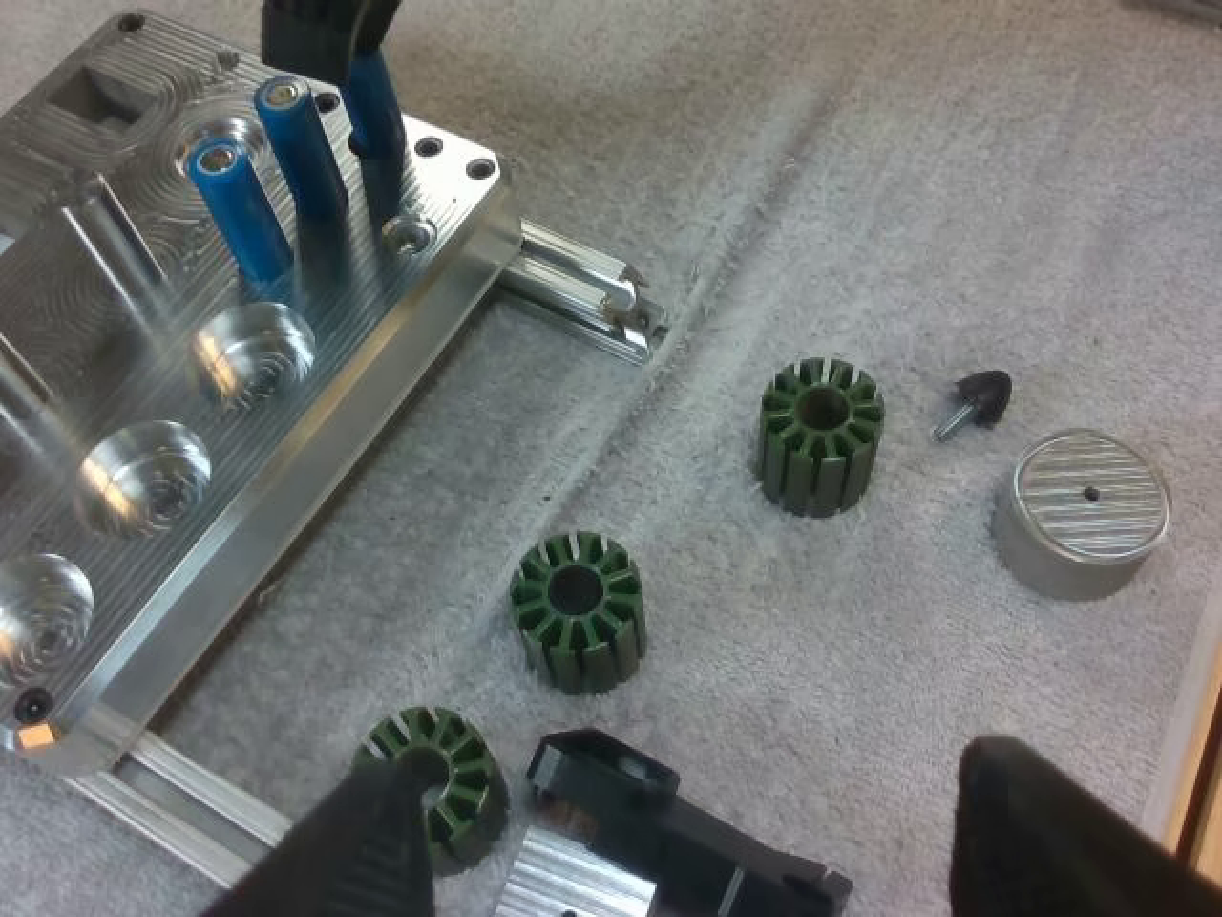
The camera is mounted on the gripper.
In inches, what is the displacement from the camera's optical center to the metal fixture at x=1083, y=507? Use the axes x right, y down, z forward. (5.4, 0.3, 14.0)
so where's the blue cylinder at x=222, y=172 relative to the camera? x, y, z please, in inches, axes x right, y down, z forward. (-4.6, -3.5, 13.1)
